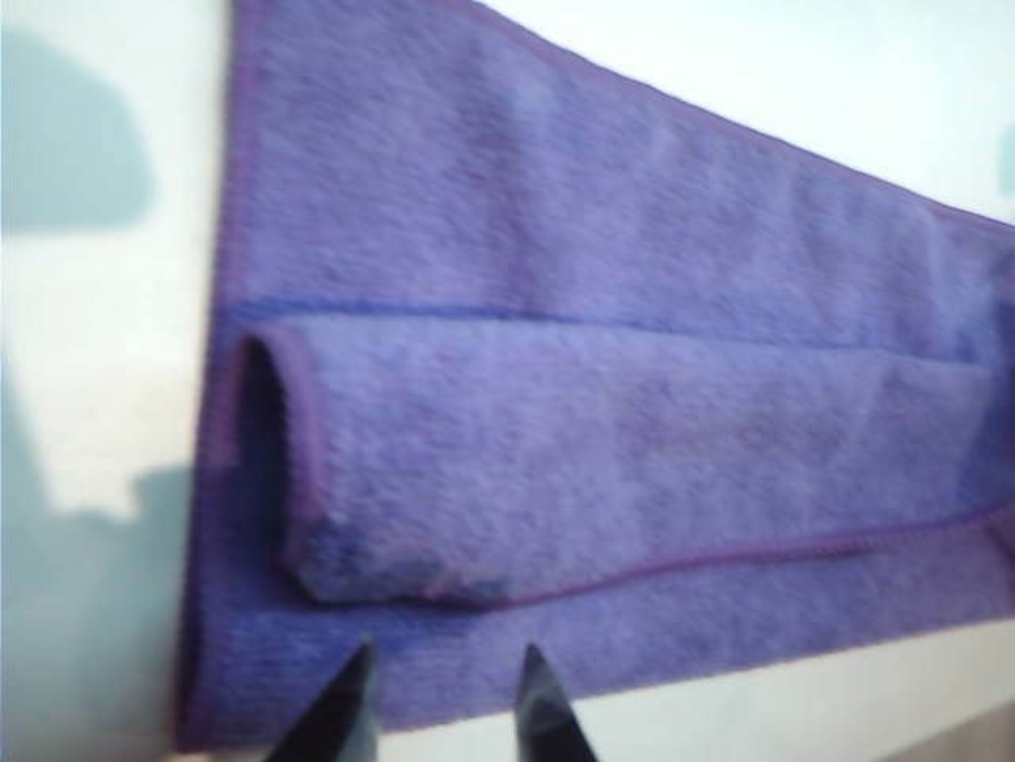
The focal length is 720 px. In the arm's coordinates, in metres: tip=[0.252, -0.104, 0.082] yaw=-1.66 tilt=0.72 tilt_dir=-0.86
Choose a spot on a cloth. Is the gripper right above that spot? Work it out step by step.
Cloth: at (587, 372)
Spot straight below the gripper: (343, 582)
Gap right in the image ≈ 0.052 m
Gap up in the image ≈ 0.040 m
Image right, in the arm's axes = (cos(yaw), sin(yaw)) = (cos(-1.66), sin(-1.66)) = (-0.089, -0.996)
Image up, in the arm's axes = (-sin(yaw), cos(yaw)) = (0.996, -0.089)
Move = gap right * image right + gap up * image up = 0.052 * (-0.089, -0.996) + 0.040 * (0.996, -0.089) = (0.035, -0.055) m
Target = tip + move = (0.252, -0.104) + (0.035, -0.055) = (0.287, -0.159) m
Length of the move = sqrt(0.035^2 + (-0.055)^2) = 0.065 m
Lined up (within 0.02 m)? 0.065 >= 0.02, so no
